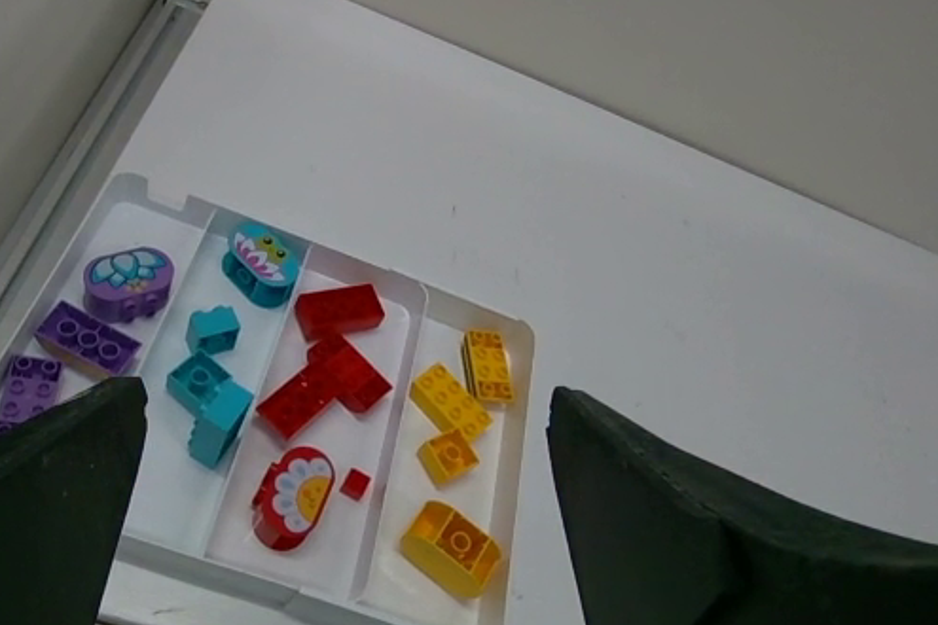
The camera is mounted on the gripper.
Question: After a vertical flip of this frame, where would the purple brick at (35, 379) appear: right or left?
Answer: left

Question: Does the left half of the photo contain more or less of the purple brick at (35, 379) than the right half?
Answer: more

